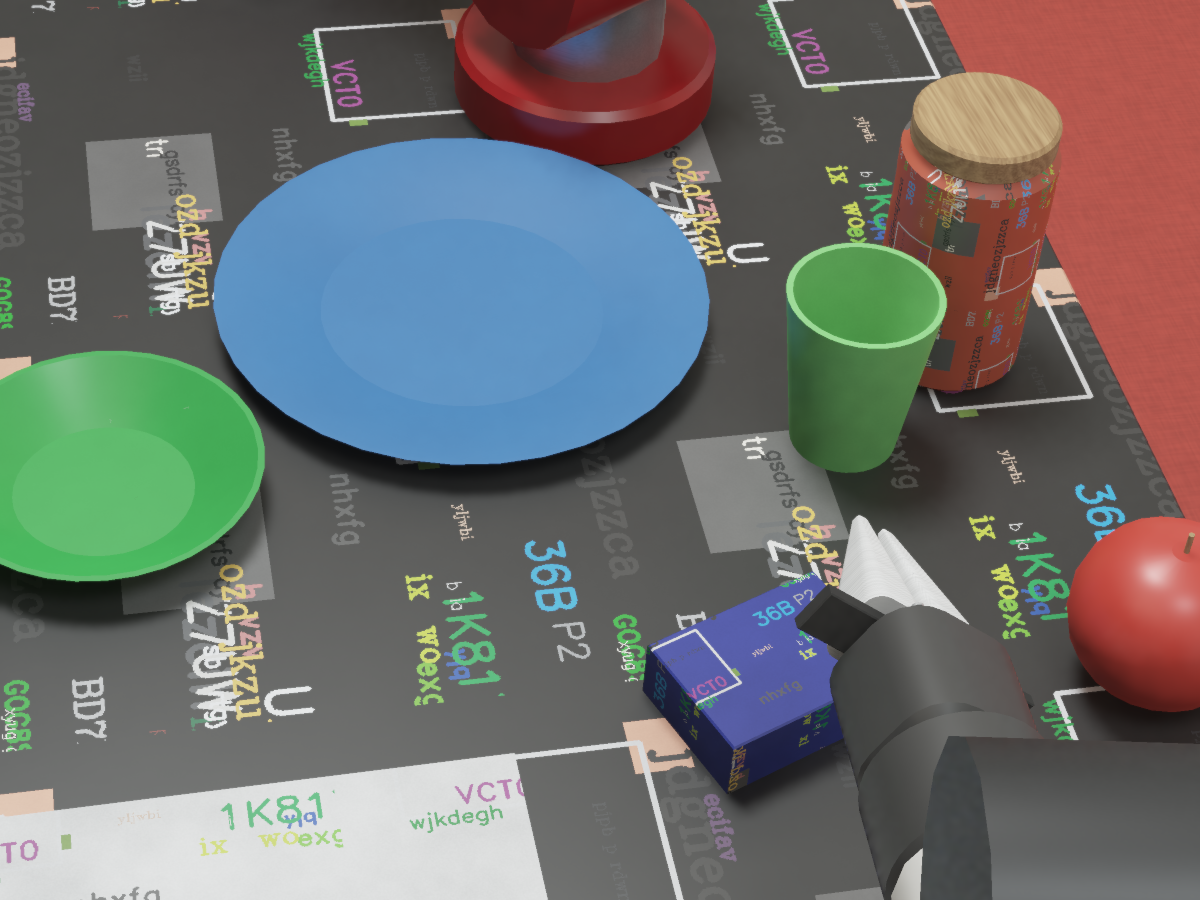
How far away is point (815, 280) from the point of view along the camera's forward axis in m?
1.15

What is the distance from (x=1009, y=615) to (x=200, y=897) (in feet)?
1.23

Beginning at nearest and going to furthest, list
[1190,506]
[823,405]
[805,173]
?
[823,405] < [805,173] < [1190,506]

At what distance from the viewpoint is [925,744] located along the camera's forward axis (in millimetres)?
782

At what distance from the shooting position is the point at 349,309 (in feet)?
4.00

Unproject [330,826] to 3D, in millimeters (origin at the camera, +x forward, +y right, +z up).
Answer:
(1005, -108, -150)

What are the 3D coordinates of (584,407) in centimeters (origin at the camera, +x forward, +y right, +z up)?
(117.0, -0.7, 2.0)

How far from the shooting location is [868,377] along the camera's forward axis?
1112mm

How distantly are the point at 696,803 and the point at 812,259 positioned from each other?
26.3 centimetres

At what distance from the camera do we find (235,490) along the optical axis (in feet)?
3.65

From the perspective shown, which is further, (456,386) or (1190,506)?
(1190,506)

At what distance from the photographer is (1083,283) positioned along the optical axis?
2.22m

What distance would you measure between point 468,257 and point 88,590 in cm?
27.6

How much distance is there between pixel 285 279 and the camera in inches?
48.21

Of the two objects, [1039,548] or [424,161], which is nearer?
[1039,548]

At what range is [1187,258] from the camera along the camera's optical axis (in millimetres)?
2249

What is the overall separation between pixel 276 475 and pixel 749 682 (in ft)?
0.82
